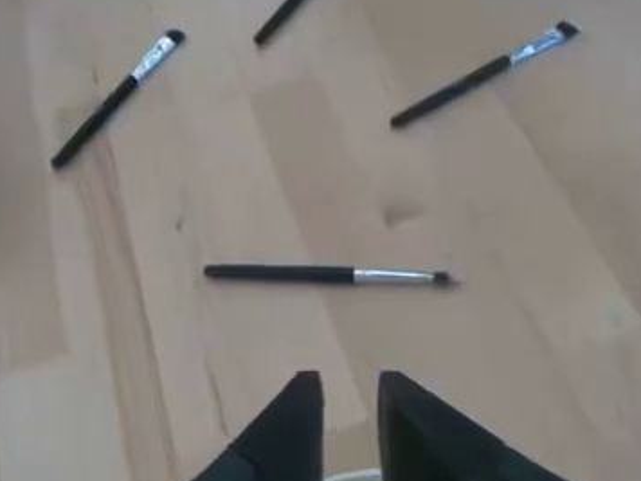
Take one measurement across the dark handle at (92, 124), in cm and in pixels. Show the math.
Physical size ≈ 8.3 cm
Opposite edges: (53, 167), (134, 79)
Apparent size = √((134 − 53)² + (167 − 79)²) = 120 px
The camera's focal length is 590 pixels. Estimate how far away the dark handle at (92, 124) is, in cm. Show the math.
Distance from the camera = focal length × physical size ÷ apparent size = 590 × 8.3 ÷ 120 = 40.8 cm
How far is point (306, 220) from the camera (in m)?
0.342
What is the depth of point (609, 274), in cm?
30.1
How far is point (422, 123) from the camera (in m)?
0.360
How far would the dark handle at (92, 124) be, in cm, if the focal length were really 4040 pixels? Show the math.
Distance from the camera = focal length × physical size ÷ apparent size = 4040 × 8.3 ÷ 120 = 279.4 cm
